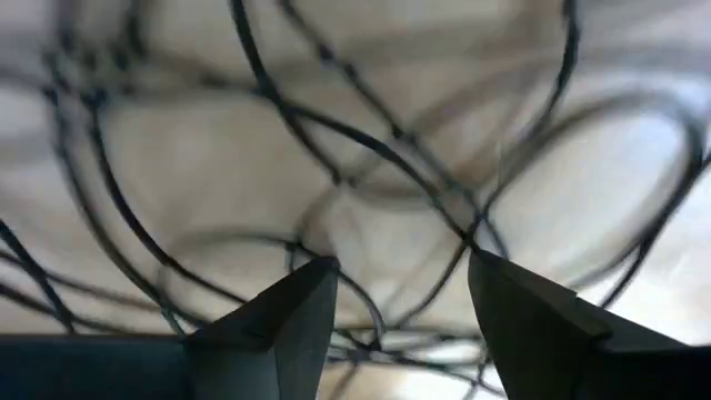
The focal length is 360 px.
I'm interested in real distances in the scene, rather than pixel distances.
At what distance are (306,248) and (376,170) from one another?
31 mm

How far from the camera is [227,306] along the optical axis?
11.3cm

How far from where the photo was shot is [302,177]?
9.2cm

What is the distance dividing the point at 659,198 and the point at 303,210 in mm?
99

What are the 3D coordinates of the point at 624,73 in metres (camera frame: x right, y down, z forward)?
(0.062, -0.030, 0.082)

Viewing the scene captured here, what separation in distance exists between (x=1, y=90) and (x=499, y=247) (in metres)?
0.128

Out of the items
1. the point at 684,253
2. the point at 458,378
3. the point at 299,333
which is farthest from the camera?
the point at 458,378

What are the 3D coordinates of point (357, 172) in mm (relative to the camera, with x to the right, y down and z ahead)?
(0, -8, 93)

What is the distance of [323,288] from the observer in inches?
3.27

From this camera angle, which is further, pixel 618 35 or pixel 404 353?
pixel 404 353

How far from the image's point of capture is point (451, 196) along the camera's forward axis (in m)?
0.098

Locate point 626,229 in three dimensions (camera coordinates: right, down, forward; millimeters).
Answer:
(78, 8, 104)

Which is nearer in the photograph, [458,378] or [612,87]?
[612,87]

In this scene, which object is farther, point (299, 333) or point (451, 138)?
point (451, 138)

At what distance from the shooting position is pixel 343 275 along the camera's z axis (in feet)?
0.358

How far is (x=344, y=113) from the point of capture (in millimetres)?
85

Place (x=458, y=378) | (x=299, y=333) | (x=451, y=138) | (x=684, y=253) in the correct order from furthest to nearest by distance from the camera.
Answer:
(x=458, y=378) > (x=684, y=253) > (x=451, y=138) > (x=299, y=333)

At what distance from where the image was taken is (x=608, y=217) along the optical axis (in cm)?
10.2

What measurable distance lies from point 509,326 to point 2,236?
5.09 inches

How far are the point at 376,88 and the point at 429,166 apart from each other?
0.081 feet

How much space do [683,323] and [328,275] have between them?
13.3cm

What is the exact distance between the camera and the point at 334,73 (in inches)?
3.17

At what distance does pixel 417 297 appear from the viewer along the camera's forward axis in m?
0.116
